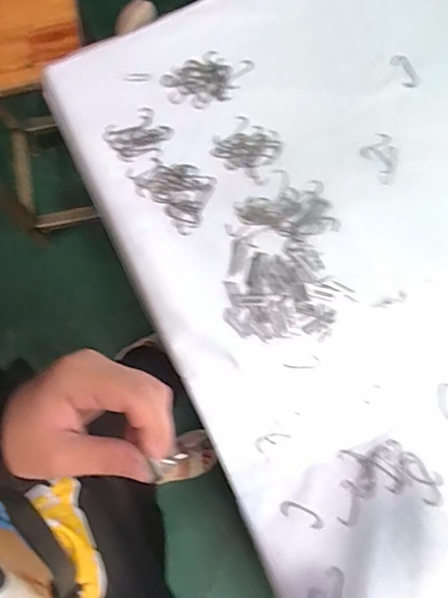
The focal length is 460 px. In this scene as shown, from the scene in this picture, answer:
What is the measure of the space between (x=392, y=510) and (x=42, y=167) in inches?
45.58

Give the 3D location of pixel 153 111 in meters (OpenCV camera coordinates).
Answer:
(-0.072, -0.192, 0.476)

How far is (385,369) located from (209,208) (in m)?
0.224

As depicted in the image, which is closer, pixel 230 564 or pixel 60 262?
pixel 230 564

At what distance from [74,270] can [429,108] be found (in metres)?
1.013

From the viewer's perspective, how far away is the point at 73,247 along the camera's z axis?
125.1 cm

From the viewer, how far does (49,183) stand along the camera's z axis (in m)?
1.219

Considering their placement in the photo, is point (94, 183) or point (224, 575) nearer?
point (94, 183)

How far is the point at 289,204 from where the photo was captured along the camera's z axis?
1.487ft

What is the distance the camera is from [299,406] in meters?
0.411

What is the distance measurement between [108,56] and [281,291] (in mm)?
302

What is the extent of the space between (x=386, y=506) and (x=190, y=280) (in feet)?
0.865

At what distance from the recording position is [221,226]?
0.449m

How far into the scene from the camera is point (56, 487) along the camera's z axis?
32.2 cm

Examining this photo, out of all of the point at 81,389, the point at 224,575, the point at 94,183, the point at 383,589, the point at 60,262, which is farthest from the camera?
the point at 60,262

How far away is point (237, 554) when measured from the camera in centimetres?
108.3

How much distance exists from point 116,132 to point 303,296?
0.816 feet

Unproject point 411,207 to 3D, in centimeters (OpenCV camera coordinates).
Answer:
(18.4, -8.9, 45.4)

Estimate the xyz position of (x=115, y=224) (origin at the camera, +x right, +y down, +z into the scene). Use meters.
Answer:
(-0.106, -0.072, 0.451)

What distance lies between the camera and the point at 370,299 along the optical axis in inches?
17.04

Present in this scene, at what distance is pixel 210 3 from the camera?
19.66 inches

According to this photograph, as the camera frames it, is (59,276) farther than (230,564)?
Yes

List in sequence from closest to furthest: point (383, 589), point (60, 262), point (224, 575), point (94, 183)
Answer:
point (383, 589) < point (94, 183) < point (224, 575) < point (60, 262)
